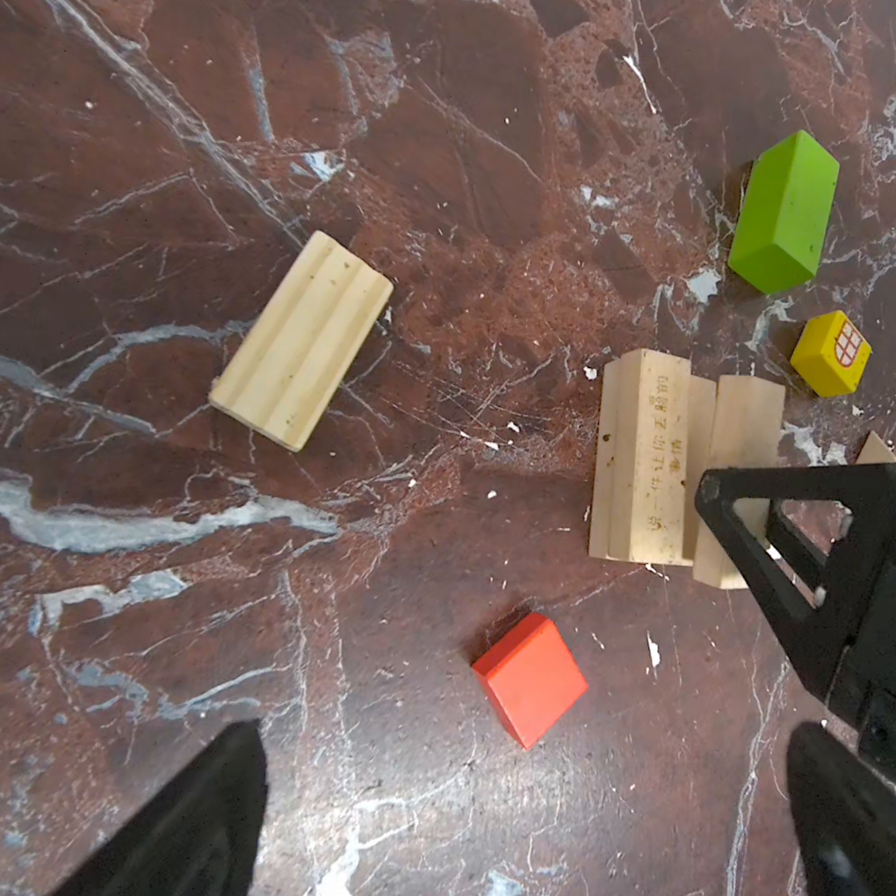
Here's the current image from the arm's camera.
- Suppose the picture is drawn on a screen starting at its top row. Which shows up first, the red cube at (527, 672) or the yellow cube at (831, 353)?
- The yellow cube
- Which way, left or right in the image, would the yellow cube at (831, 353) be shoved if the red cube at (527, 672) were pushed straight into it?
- Right
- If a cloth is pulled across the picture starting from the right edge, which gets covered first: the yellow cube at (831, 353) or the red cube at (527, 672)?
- The yellow cube
